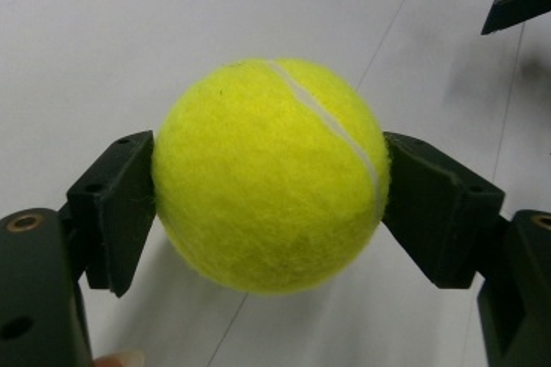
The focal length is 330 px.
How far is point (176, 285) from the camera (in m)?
0.126
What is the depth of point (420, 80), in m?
0.212
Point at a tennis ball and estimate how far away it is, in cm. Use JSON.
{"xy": [270, 161], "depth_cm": 6.1}
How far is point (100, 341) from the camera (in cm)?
11.3
